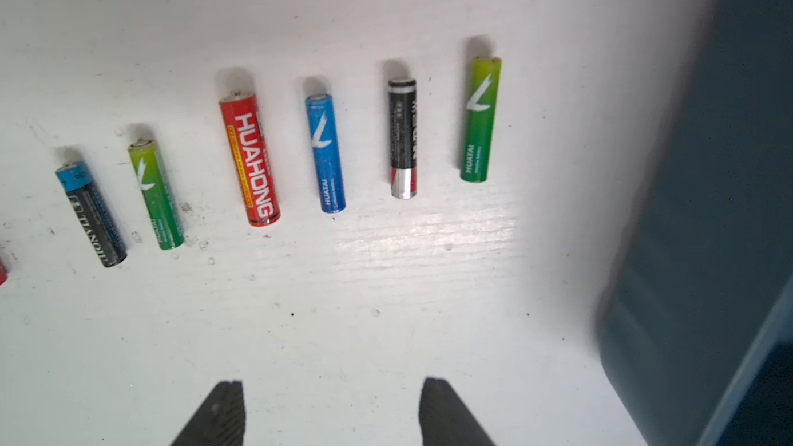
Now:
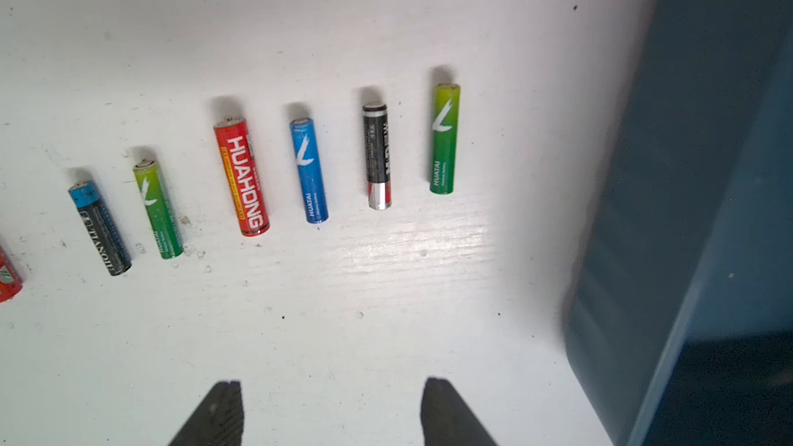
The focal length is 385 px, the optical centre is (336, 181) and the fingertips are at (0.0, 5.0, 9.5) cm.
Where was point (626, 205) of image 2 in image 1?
[682, 197]
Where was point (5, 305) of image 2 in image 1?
out of view
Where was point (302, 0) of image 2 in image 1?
out of view
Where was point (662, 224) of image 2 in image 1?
[734, 218]
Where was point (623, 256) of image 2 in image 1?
[677, 252]
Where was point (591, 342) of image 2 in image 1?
[632, 345]
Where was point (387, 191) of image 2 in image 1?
[412, 178]
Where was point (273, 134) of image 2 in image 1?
[286, 112]
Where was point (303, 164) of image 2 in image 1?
[319, 146]
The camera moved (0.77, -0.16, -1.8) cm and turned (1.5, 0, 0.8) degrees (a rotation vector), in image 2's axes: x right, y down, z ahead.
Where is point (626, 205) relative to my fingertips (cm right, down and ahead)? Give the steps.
In image 1: (682, 197)
Lens distortion: small
With the camera's turn undone = (682, 197) rotated by (-1.5, 0, -0.8) degrees = (683, 202)
Parallax in x = 683 - 626 = 57 px
Pixels from centre = 683 - 336 = 347 px
Depth = (focal length * move right - pixels from centre * move ahead) / parallax = (385 * 0.77 - 347 * (-1.8)) / 57 = (296.45 - (-624.6)) / 57 = 921.05 / 57 = 16.2 cm
Right of the camera = (x - centre x) * depth / focal length = (626 - 336) * 16.2 / 385 = 12.2 cm
Down from the camera = (y - centre y) * depth / focal length = (205 - 181) * 16.2 / 385 = 1.0 cm
Offset = (right, down, depth) - fingertips = (12.2, 1.0, 16.2) - (0.0, 5.0, 9.5) = (12.2, -4.0, 6.7) cm
Would the fingertips close on that exact spot? no
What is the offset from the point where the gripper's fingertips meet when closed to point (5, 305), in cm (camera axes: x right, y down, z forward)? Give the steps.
In image 1: out of view, so can't triangulate
Depth ≈ 19.9 cm
Right of the camera ≈ -17.2 cm
Down from the camera ≈ 6.0 cm
Offset = (right, down, depth) - fingertips = (-17.2, 6.0, 19.9) - (0.0, 5.0, 9.5) = (-17.2, 1.0, 10.4) cm
Would the fingertips close on that exact spot? no
